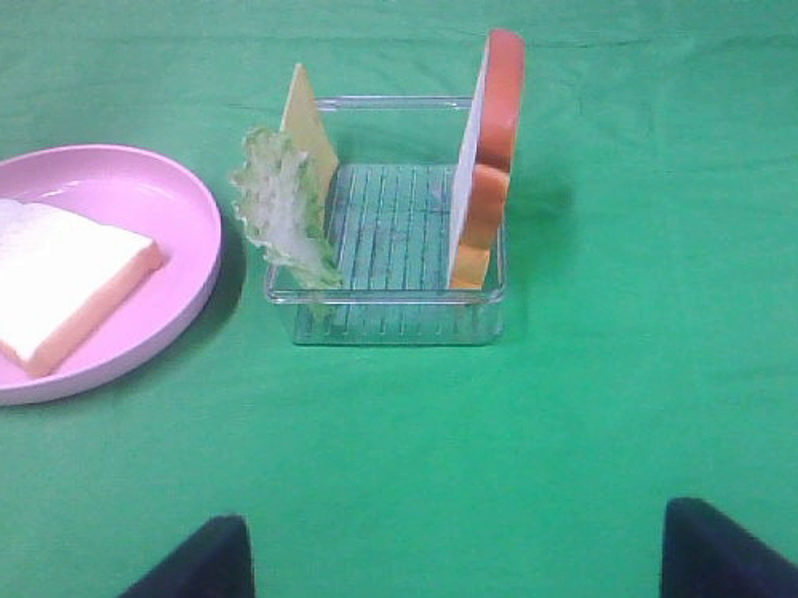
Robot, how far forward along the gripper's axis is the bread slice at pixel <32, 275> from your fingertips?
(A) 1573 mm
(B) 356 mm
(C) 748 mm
B

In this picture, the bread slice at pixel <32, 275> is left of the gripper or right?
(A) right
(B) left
B

